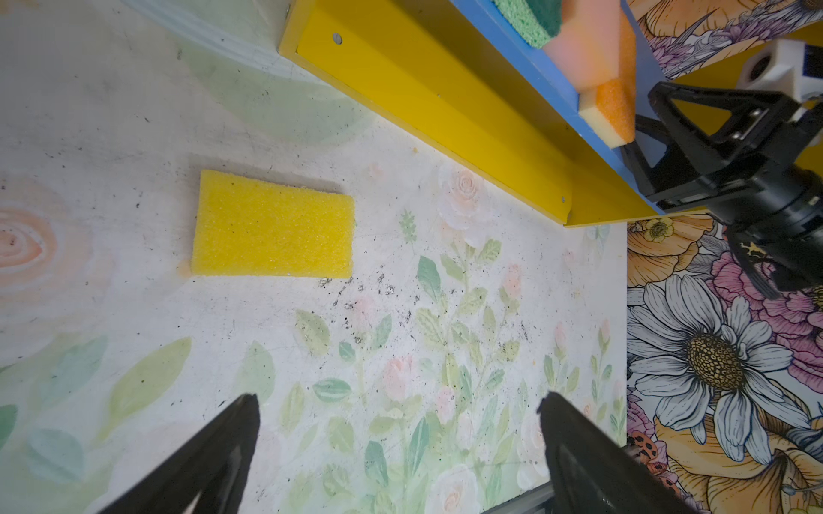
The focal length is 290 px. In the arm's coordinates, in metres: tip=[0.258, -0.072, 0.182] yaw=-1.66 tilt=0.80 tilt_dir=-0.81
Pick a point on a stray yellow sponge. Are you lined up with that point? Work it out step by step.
Stray yellow sponge: at (270, 229)
Spot straight below the gripper: (279, 334)
Offset right in the image ≈ -0.013 m
Offset up in the image ≈ 0.078 m
Image right, in the arm's axes = (cos(yaw), sin(yaw)) = (cos(-1.66), sin(-1.66)) = (-0.089, -0.996)
Image up, in the arm's axes = (-sin(yaw), cos(yaw)) = (0.996, -0.089)
Move = offset right * image right + offset up * image up = -0.013 * (-0.089, -0.996) + 0.078 * (0.996, -0.089) = (0.079, 0.006) m
Goal = tip + move = (0.258, -0.072) + (0.079, 0.006) = (0.337, -0.066) m
Length of the move = sqrt(0.079^2 + 0.006^2) = 0.079 m
Lined up (within 0.02 m)? 0.079 >= 0.02, so no
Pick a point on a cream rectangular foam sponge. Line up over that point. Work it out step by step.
Cream rectangular foam sponge: at (581, 50)
Spot straight below the gripper: (279, 334)
Offset right in the image ≈ 0.172 m
Offset up in the image ≈ 0.201 m
Image right, in the arm's axes = (cos(yaw), sin(yaw)) = (cos(-1.66), sin(-1.66)) = (-0.089, -0.996)
Image up, in the arm's axes = (-sin(yaw), cos(yaw)) = (0.996, -0.089)
Move = offset right * image right + offset up * image up = 0.172 * (-0.089, -0.996) + 0.201 * (0.996, -0.089) = (0.185, -0.189) m
Goal = tip + move = (0.258, -0.072) + (0.185, -0.189) = (0.443, -0.261) m
Length of the move = sqrt(0.185^2 + (-0.189)^2) = 0.264 m
Lined up to begin with (within 0.02 m)? 0.264 >= 0.02, so no
